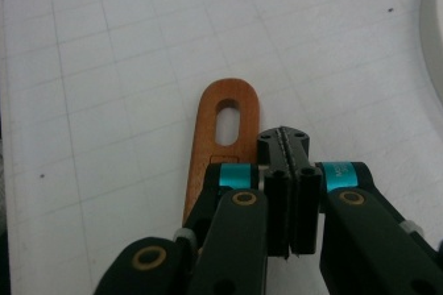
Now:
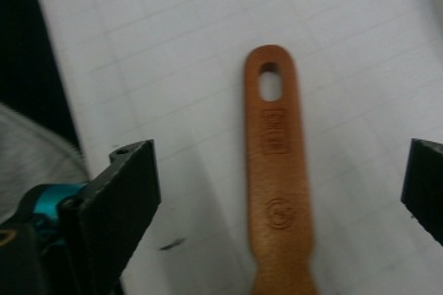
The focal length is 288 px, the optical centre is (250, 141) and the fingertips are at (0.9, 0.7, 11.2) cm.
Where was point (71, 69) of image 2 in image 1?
[11, 80]
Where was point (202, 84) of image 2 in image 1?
[152, 115]
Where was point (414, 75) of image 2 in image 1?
[396, 126]
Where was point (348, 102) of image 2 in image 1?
[315, 152]
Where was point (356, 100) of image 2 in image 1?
[325, 151]
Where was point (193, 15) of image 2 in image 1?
[158, 33]
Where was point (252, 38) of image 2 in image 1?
[219, 66]
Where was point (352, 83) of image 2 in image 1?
[323, 130]
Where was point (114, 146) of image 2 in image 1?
[41, 176]
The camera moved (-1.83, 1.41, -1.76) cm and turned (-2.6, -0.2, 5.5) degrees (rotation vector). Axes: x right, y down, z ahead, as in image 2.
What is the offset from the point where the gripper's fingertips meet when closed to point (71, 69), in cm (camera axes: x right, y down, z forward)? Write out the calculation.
Same point in image 1: (11, 80)
Lens distortion: small
Corrected for the turn = (11, 80) rotated by (2.6, 0.2, -5.5) degrees = (5, 90)
Disparity in x = 5 - 71 = -66 px
Pixels from centre = 5 - 250 = -245 px
Depth = (focal length × move right - pixels from centre × move ahead) / disparity = (288 × (-1.83) - (-245) × (-1.76)) / (-66) = (-527.04 - 431.2) / (-66) = -958.24 / (-66) = 14.5 cm
Right of the camera = (x - centre x) × depth / focal length = (71 - 250) × 14.5 / 288 = -9.0 cm
Down from the camera = (y - centre y) × depth / focal length = (69 - 141) × 14.5 / 288 = -3.6 cm
Offset = (right, down, depth) - fingertips = (-9.0, -3.6, 14.5) - (0.9, 0.7, 11.2) = (-9.9, -4.3, 3.3) cm
Is that point where the fingertips would close? no
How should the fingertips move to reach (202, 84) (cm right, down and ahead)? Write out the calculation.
Same point in image 1: (152, 115)
Lens distortion: small
Corrected for the turn = (152, 115) rotated by (2.6, 0.2, -5.5) degrees = (150, 111)
Disparity in x = 150 - 202 = -52 px
Pixels from centre = 150 - 250 = -100 px
Depth = (focal length × move right - pixels from centre × move ahead) / disparity = (288 × (-1.83) - (-100) × (-1.76)) / (-52) = (-527.04 - 176) / (-52) = -703.04 / (-52) = 13.5 cm
Right of the camera = (x - centre x) × depth / focal length = (202 - 250) × 13.5 / 288 = -2.2 cm
Down from the camera = (y - centre y) × depth / focal length = (84 - 141) × 13.5 / 288 = -2.7 cm
Offset = (right, down, depth) - fingertips = (-2.2, -2.7, 13.5) - (0.9, 0.7, 11.2) = (-3.1, -3.4, 2.3) cm
Is that point where the fingertips would close? no
